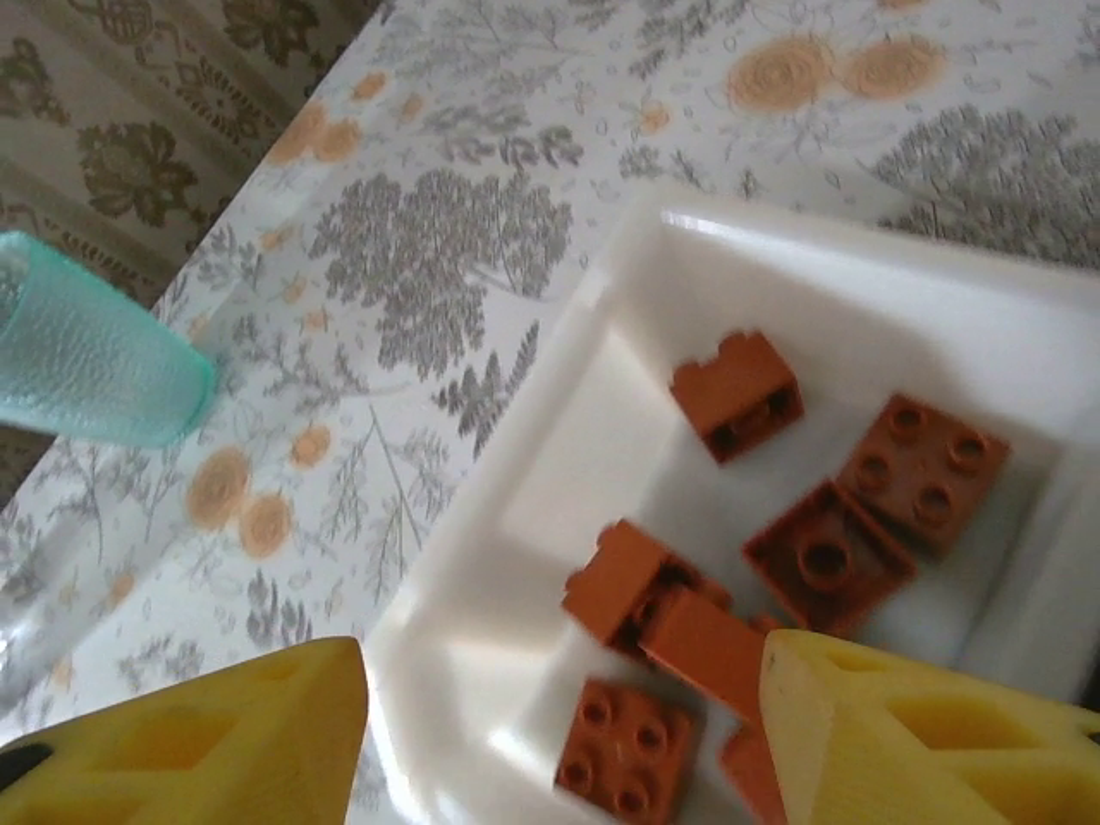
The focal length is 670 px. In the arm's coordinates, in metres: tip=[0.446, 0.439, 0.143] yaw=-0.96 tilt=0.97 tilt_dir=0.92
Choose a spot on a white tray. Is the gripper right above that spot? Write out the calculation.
White tray: at (518, 499)
Spot straight below the gripper: (703, 700)
Gap right in the picture ≈ -0.032 m
Gap up in the picture ≈ 0.045 m
Picture right, in the arm's axes = (cos(yaw), sin(yaw)) = (cos(-0.96), sin(-0.96)) = (0.574, -0.819)
Picture up, in the arm's axes = (-sin(yaw), cos(yaw)) = (0.819, 0.574)
Move = gap right · picture right + gap up · picture up = -0.032 · (0.574, -0.819) + 0.045 · (0.819, 0.574) = (0.018, 0.052) m
Goal = tip + move = (0.446, 0.439) + (0.018, 0.052) = (0.464, 0.491) m
Distance to move = √(0.018² + 0.052²) = 0.055 m
Lined up (within 0.02 m)? 0.055 ≥ 0.02, so no
